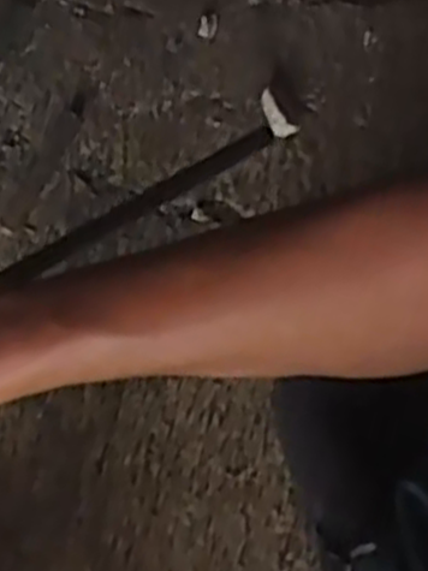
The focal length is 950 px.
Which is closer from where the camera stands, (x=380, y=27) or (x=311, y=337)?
(x=311, y=337)

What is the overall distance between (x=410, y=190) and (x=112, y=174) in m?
0.390

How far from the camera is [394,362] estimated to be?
41.0cm

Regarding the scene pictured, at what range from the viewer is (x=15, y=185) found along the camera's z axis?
726 mm

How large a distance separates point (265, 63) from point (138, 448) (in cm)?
33.1

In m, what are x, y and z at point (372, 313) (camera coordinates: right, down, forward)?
(0.063, 0.011, 0.392)

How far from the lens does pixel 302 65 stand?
79.4 cm

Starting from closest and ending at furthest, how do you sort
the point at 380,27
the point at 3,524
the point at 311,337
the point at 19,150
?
the point at 311,337 → the point at 3,524 → the point at 19,150 → the point at 380,27

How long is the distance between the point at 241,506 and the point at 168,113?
30.7 cm

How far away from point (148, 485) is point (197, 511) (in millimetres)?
37

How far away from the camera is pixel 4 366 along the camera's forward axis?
0.407 metres

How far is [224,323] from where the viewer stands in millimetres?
402

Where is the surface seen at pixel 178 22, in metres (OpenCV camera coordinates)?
(-0.030, -0.224, 0.795)

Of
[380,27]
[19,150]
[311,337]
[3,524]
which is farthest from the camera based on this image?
[380,27]

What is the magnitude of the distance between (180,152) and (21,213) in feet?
0.451

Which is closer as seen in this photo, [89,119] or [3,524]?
[3,524]

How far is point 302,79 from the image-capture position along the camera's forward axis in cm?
78.8

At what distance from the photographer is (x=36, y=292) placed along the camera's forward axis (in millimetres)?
418

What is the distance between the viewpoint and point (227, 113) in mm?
769

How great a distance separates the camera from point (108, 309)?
1.335ft

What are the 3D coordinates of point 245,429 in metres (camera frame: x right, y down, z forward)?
(0.022, 0.100, 0.681)

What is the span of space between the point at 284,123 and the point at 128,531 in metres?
0.328

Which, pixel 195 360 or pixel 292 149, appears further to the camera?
pixel 292 149
